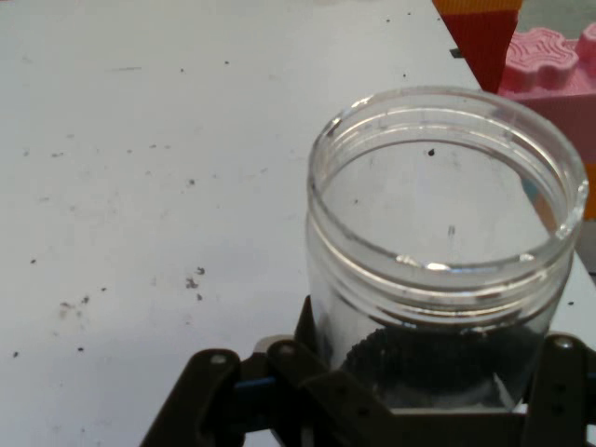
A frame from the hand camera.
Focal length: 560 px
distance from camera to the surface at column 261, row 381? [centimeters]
about 13.6 centimeters
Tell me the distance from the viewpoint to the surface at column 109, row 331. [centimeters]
about 32.6 centimeters
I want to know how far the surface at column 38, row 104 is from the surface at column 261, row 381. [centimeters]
about 43.2 centimeters
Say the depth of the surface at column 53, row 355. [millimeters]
about 316 millimeters
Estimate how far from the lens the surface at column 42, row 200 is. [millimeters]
about 403 millimeters
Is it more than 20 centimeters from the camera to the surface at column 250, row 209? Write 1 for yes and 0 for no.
1
